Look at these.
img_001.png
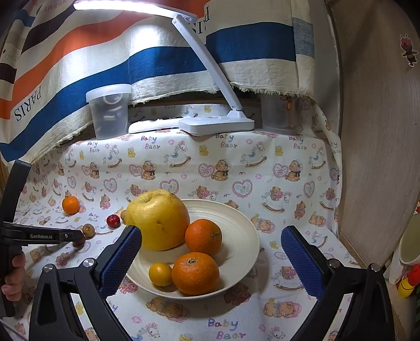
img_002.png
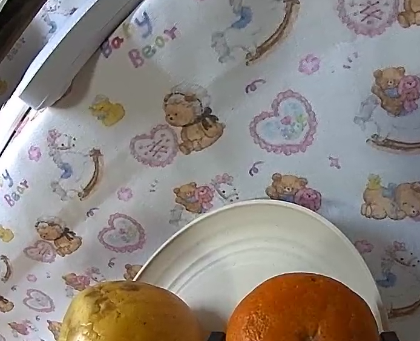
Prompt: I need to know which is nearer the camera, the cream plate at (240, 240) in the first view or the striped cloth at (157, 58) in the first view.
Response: cream plate

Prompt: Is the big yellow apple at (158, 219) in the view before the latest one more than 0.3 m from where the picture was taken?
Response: No.

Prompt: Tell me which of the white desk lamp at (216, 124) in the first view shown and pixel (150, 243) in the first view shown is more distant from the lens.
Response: white desk lamp at (216, 124) in the first view shown

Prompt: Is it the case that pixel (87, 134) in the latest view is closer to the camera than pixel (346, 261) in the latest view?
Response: No.

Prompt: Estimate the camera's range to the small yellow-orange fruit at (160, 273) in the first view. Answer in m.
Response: 0.151

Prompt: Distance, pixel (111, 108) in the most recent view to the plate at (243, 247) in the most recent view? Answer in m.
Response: 0.109

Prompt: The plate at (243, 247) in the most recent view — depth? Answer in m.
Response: 0.212

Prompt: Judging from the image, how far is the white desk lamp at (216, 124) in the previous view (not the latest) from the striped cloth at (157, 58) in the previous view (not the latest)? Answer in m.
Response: 0.182

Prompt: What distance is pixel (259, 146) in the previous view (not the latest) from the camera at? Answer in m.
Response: 0.279

